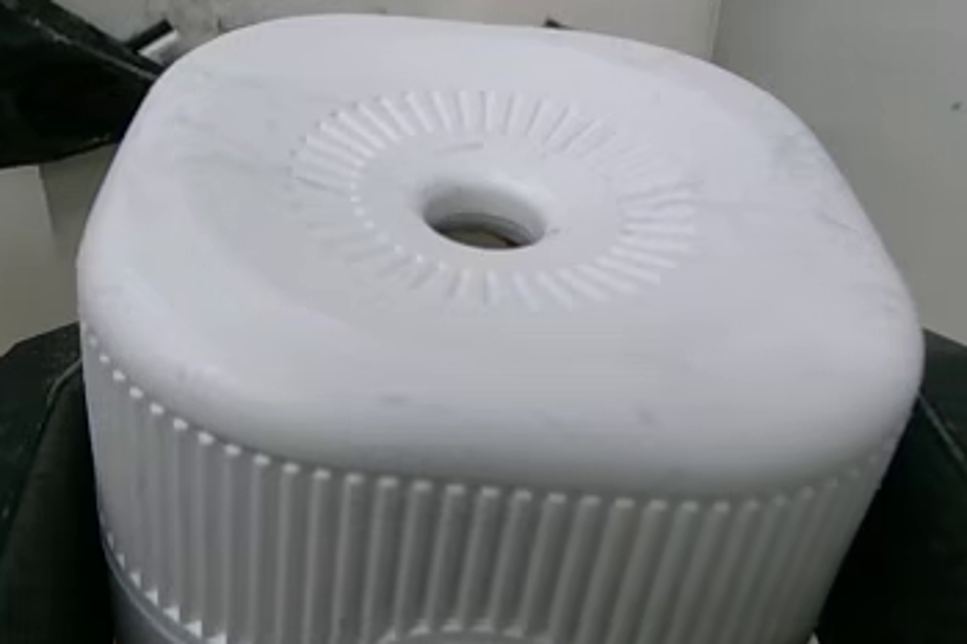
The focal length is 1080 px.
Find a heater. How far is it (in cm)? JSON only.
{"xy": [493, 393], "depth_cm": 6.1}
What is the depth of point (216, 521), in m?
0.07
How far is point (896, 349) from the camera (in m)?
0.07
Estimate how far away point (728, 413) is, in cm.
6.2
